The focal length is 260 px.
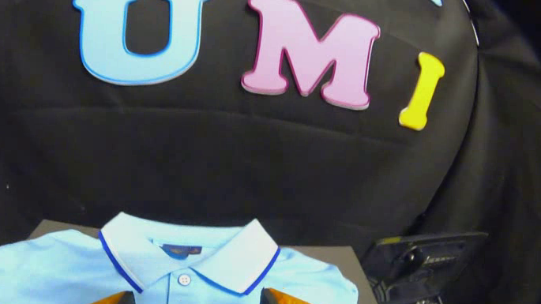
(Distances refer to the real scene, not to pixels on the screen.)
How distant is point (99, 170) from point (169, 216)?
10.22 inches

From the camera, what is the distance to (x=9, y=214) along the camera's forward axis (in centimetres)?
52.8

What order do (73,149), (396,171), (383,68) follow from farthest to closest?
(396,171), (383,68), (73,149)

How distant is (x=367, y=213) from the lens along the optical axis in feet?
2.82

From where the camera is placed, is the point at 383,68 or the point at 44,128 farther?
the point at 383,68

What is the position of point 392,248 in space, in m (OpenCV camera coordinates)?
(0.573, 0.440, 0.985)

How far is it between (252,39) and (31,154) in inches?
27.99

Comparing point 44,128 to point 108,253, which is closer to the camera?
point 108,253

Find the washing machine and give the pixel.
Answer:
(419, 276)

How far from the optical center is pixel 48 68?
445 millimetres

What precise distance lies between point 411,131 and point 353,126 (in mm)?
249

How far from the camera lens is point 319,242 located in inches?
33.85

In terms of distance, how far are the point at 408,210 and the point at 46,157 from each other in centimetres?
127.6

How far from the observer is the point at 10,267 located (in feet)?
0.36

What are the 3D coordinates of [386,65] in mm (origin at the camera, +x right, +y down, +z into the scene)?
(361, -300, 677)

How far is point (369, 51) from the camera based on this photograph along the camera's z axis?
651mm

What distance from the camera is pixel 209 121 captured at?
0.63 meters

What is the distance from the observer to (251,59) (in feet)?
1.96
